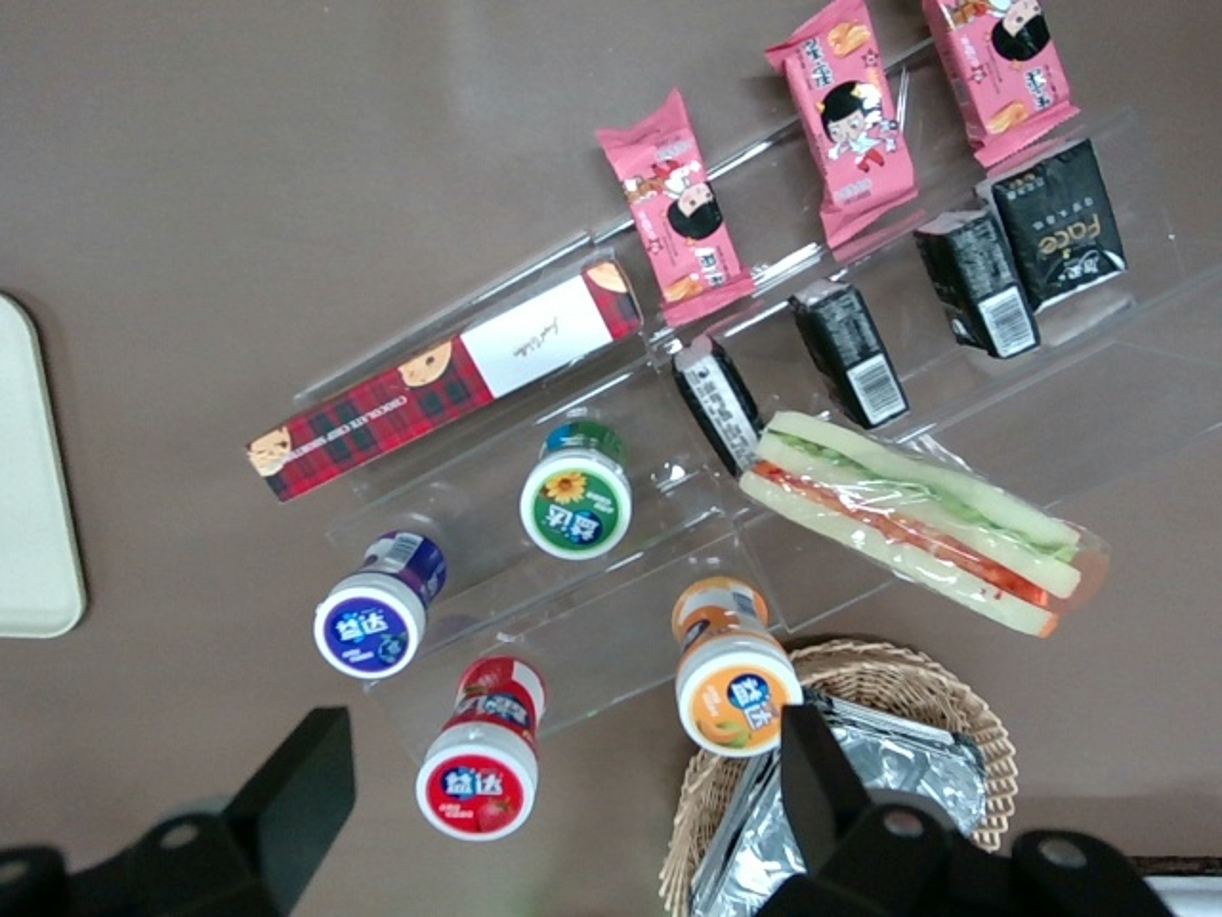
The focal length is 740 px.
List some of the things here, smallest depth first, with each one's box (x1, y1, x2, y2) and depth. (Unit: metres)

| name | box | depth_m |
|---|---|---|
| wrapped sandwich | [741, 411, 1107, 636] | 0.304 |
| white plastic lid | [676, 634, 802, 758] | 0.321 |
| white plastic lid | [416, 722, 538, 842] | 0.336 |
| small black box | [915, 210, 1039, 359] | 0.352 |
| small black box | [790, 281, 909, 430] | 0.363 |
| white plastic lid | [519, 449, 632, 560] | 0.364 |
| small black box | [978, 139, 1127, 311] | 0.369 |
| small black box | [672, 334, 762, 476] | 0.370 |
| white plastic lid | [313, 573, 426, 680] | 0.383 |
| red plaid cookie box | [246, 260, 642, 501] | 0.395 |
| pink snack packet | [922, 0, 1079, 168] | 0.398 |
| pink snack packet | [766, 0, 916, 248] | 0.399 |
| pink snack packet | [598, 90, 754, 329] | 0.414 |
| clear plastic tray | [328, 42, 1222, 757] | 0.512 |
| silver foil packet | [691, 688, 987, 917] | 0.558 |
| wicker basket | [659, 640, 1018, 917] | 0.567 |

